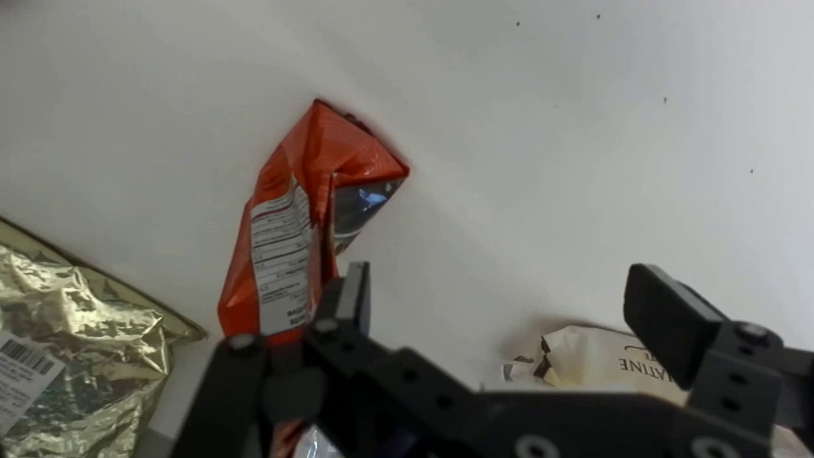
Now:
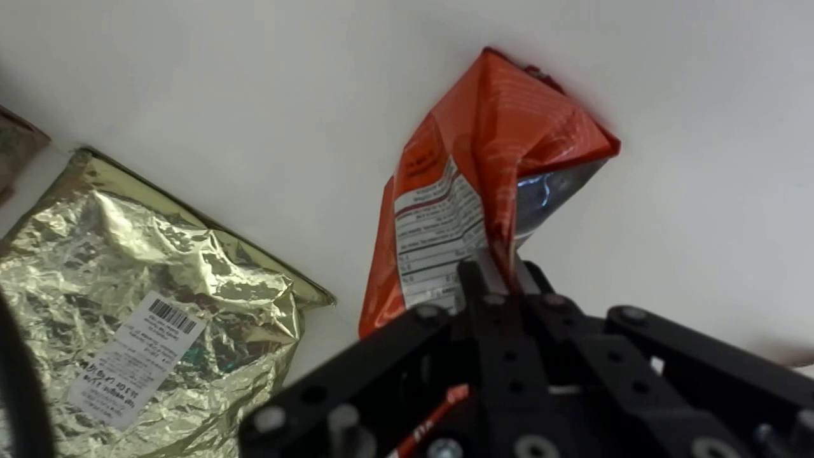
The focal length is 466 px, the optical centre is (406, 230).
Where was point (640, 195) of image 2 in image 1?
[437, 209]
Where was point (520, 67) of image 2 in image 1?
[340, 113]
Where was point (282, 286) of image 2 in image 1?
[152, 321]
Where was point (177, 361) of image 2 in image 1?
[30, 404]
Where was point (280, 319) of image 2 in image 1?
[148, 355]
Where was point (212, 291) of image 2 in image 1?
[74, 329]
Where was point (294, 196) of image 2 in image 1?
[166, 226]
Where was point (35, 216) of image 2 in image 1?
out of view
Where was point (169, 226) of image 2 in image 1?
[29, 264]
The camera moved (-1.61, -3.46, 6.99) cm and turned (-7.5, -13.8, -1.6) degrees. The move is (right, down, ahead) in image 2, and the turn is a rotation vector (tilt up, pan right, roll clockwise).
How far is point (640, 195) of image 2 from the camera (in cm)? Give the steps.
Same point in image 1: (437, 209)
Lens distortion: small
With the camera's turn undone = (437, 209) rotated by (7.5, 13.8, 1.6) degrees = (557, 147)
Disparity in x = 557 - 640 = -83 px
Pixels from centre = 557 - 406 = 151 px
Depth = (focal length * move right - pixels from centre * move ahead) / disparity = (466 * (-1.61) - 151 * 6.99) / (-83) = (-750.26 - 1055.49) / (-83) = -1805.75 / (-83) = 21.8 cm
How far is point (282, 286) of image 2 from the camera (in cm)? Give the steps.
Same point in image 1: (152, 321)
Lens distortion: small
With the camera's turn undone = (152, 321) rotated by (7.5, 13.8, 1.6) degrees = (284, 248)
Disparity in y = 248 - 286 = -38 px
Pixels from centre = 248 - 230 = 18 px
Depth = (focal length * move down - pixels from centre * move ahead) / disparity = (466 * (-3.46) - 18 * 6.99) / (-38) = (-1612.36 - 125.82) / (-38) = -1738.18 / (-38) = 45.7 cm
